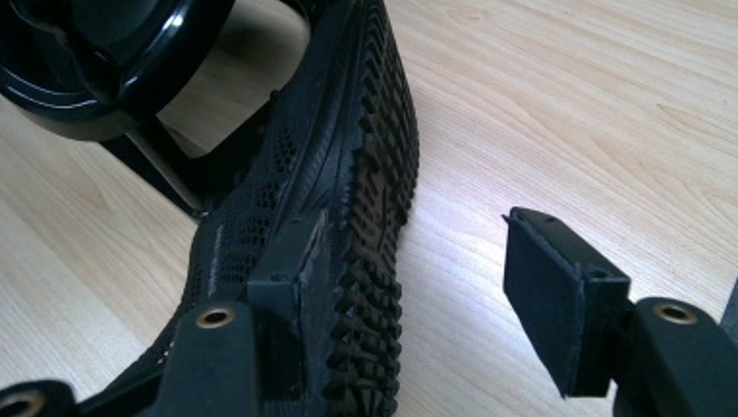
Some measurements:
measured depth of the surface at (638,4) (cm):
33.1
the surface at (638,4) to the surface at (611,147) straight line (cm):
15.3
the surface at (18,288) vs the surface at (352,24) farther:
surface at (18,288)
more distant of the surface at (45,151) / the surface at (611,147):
surface at (45,151)
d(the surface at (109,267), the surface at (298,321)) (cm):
23.7
